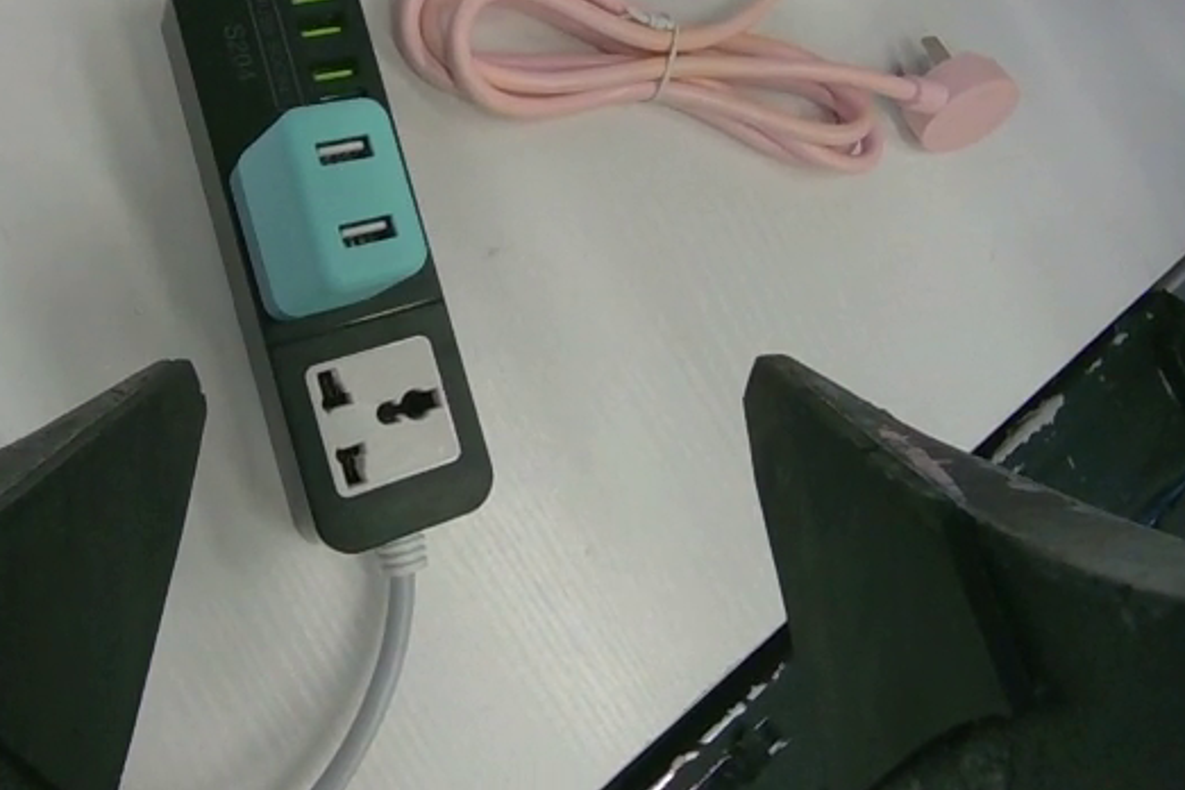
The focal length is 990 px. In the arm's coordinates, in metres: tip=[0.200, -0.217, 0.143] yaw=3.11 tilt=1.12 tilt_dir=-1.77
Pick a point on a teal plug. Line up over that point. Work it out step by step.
Teal plug: at (318, 182)
Where the gripper would land: (340, 411)
Error right in the picture: about -0.015 m
Error up in the picture: about 0.044 m
Picture right, in the arm's axes = (cos(yaw), sin(yaw)) = (cos(3.11), sin(3.11)) = (-1.000, 0.032)
Picture up, in the arm's axes = (-sin(yaw), cos(yaw)) = (-0.032, -1.000)
Move = error right * picture right + error up * picture up = -0.015 * (-1.000, 0.032) + 0.044 * (-0.032, -1.000) = (0.014, -0.044) m
Target = tip + move = (0.200, -0.217) + (0.014, -0.044) = (0.214, -0.261) m
Length of the move = sqrt(0.014^2 + (-0.044)^2) = 0.046 m
Lined up to begin with (within 0.02 m)? 0.046 >= 0.02, so no
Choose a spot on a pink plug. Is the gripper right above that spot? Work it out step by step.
Pink plug: at (961, 110)
Where the gripper would land: (340, 411)
Error right in the picture: about 0.215 m
Error up in the picture: about 0.105 m
Picture right, in the arm's axes = (cos(yaw), sin(yaw)) = (cos(3.11), sin(3.11)) = (-1.000, 0.032)
Picture up, in the arm's axes = (-sin(yaw), cos(yaw)) = (-0.032, -1.000)
Move = error right * picture right + error up * picture up = 0.215 * (-1.000, 0.032) + 0.105 * (-0.032, -1.000) = (-0.218, -0.098) m
Target = tip + move = (0.200, -0.217) + (-0.218, -0.098) = (-0.018, -0.315) m
Length of the move = sqrt((-0.218)^2 + (-0.098)^2) = 0.239 m
Lined up (within 0.02 m)? 0.239 >= 0.02, so no
